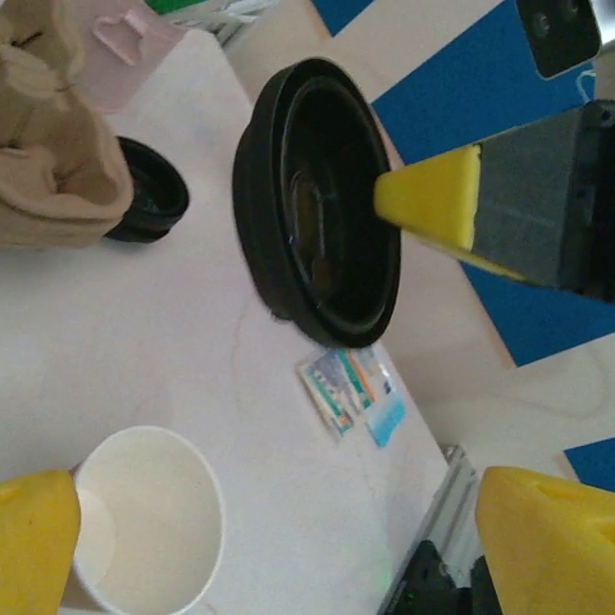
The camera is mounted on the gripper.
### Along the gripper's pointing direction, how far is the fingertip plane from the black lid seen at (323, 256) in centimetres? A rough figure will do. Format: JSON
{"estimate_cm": 10}

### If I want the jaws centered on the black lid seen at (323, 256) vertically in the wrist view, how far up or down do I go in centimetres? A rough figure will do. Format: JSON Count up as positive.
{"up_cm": 1}

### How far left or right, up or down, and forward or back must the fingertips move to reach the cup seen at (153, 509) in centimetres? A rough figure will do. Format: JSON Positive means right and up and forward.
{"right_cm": -7, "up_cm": -16, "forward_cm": 14}

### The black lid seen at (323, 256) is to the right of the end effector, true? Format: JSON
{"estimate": true}

